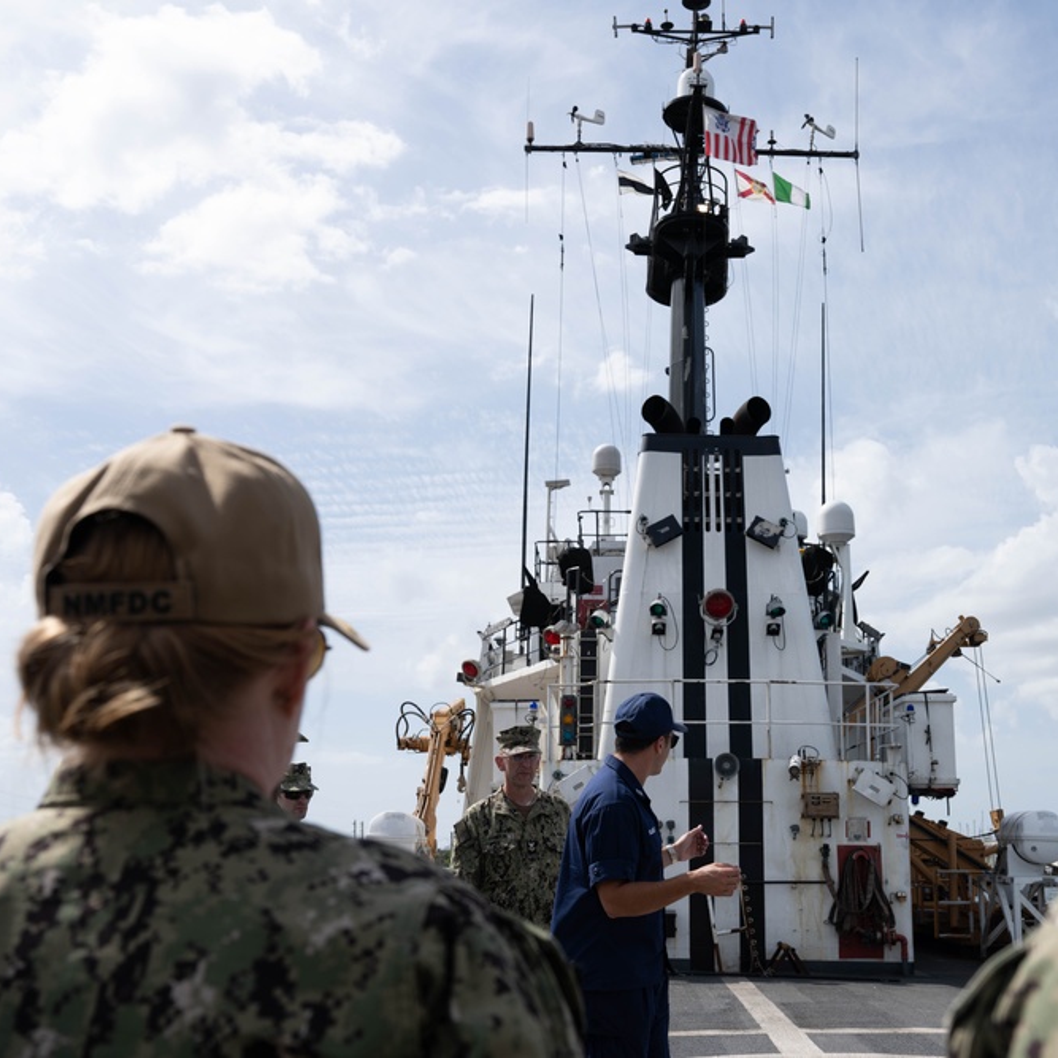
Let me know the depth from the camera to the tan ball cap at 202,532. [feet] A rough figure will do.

4 ft

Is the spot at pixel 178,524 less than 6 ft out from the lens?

yes

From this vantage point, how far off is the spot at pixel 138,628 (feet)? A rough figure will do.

4 ft

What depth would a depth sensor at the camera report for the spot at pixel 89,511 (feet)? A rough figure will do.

4 ft

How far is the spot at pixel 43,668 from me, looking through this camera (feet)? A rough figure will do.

4 ft

